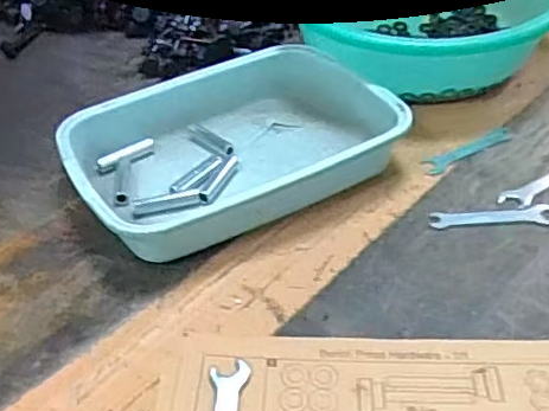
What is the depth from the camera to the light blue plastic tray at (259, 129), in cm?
69.7
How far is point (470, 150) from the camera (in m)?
0.69
